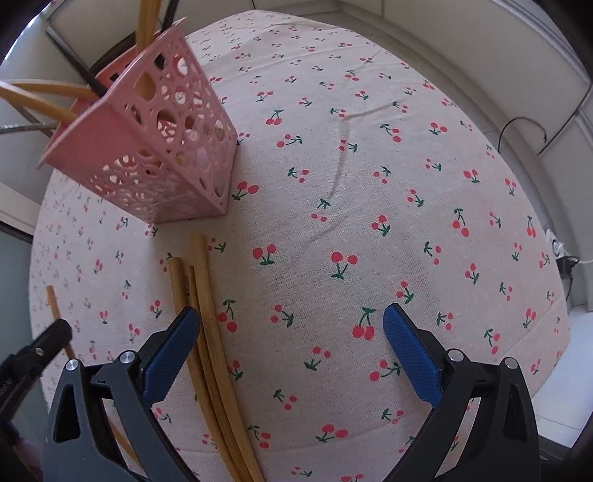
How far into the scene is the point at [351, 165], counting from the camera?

5.4 inches

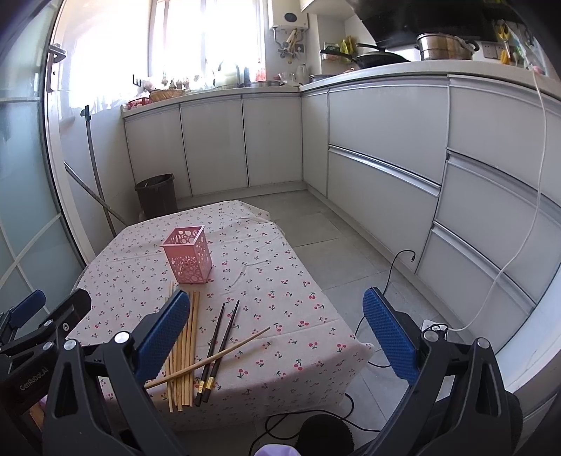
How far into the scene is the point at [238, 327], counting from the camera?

13.1 inches

